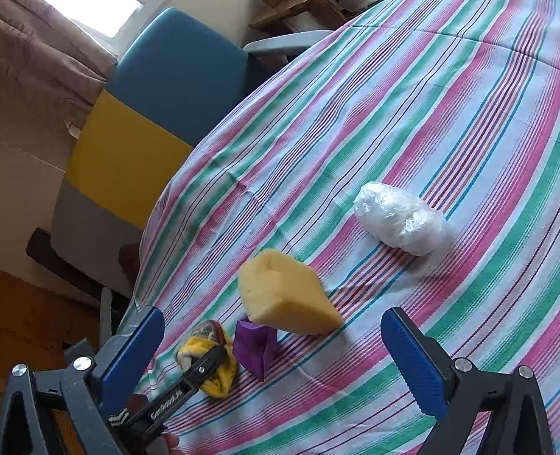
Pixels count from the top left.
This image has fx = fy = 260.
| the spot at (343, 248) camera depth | 0.218m |
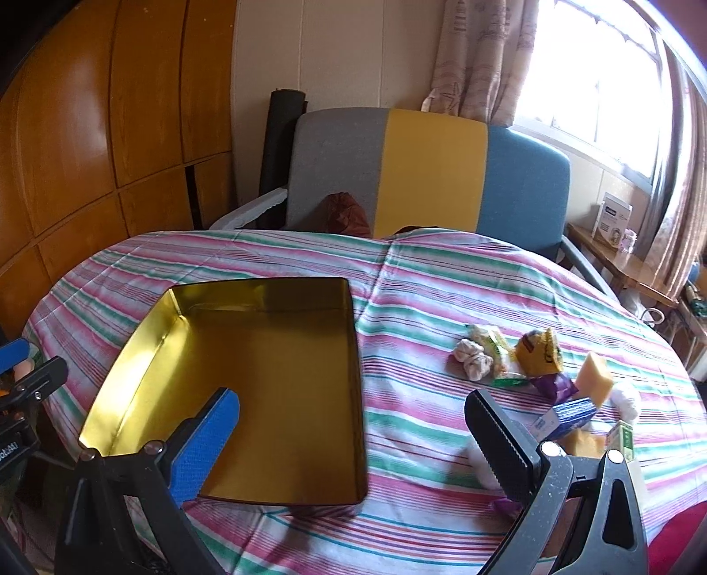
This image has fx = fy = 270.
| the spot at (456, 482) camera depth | 0.194m |
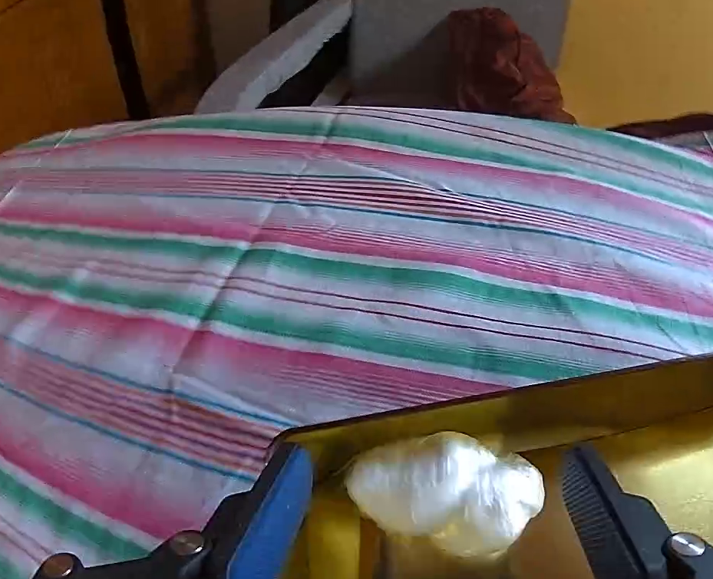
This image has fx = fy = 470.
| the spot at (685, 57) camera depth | 0.600m |
